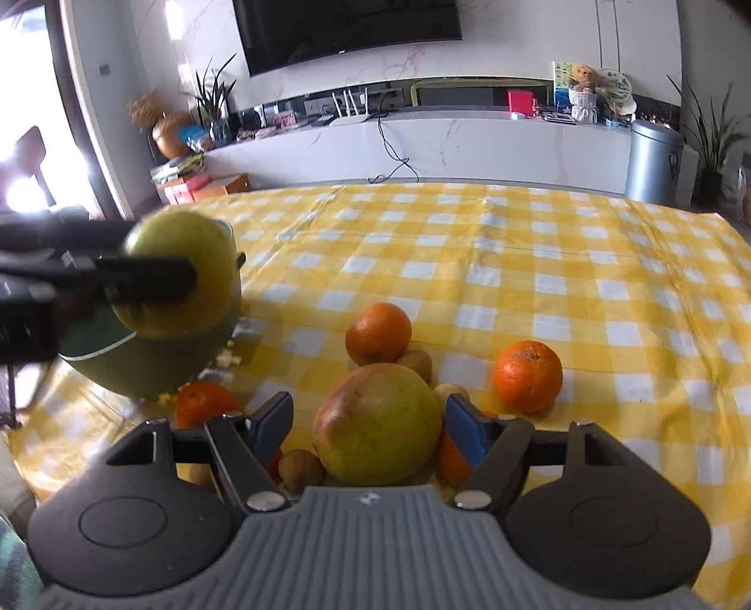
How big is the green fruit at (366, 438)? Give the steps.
Actual size: about 6.0 cm
Endpoints: (331, 474), (424, 381)
Size in pixels = sqrt((424 - 331)^2 + (474 - 381)^2) = 132 px
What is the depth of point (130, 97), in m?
1.86
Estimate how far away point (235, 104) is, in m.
1.89
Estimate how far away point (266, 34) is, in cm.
143.1
